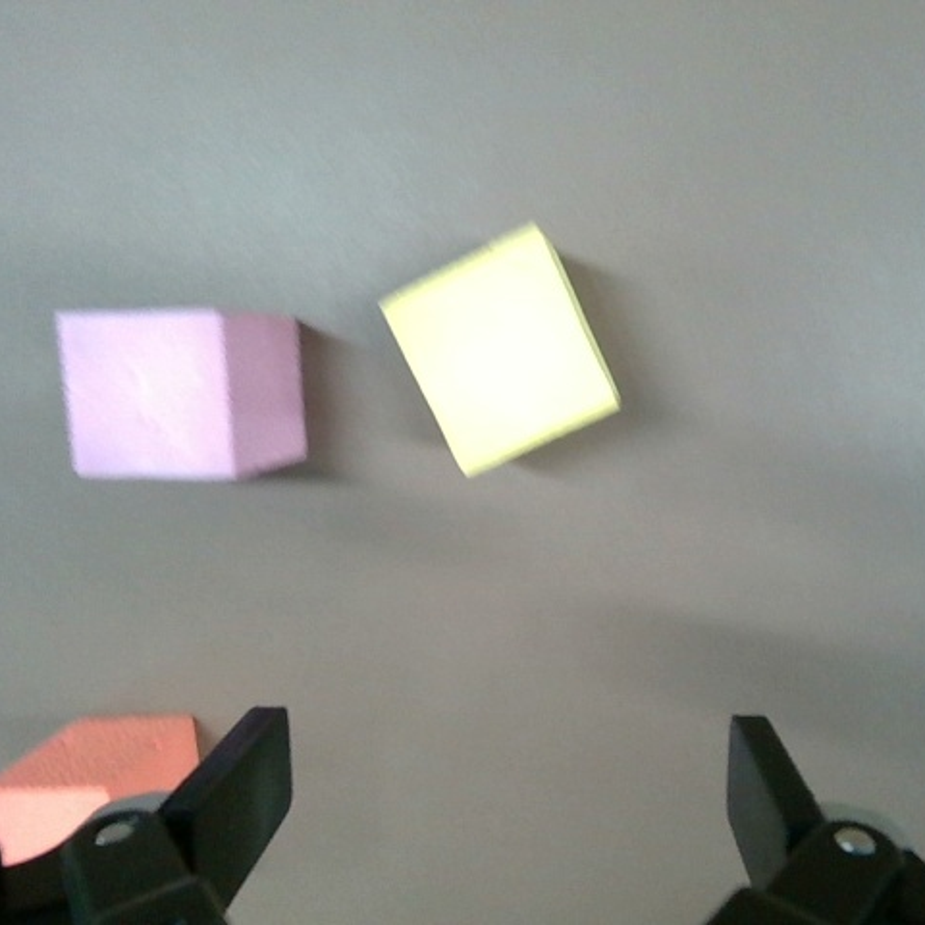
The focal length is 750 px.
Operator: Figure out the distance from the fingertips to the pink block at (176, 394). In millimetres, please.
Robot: approx 185 mm
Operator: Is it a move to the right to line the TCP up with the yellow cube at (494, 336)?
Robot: no
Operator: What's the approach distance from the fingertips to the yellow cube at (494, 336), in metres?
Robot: 0.096 m more.
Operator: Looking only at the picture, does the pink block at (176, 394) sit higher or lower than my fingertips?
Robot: In the picture, the pink block at (176, 394) appears higher than the fingertips.
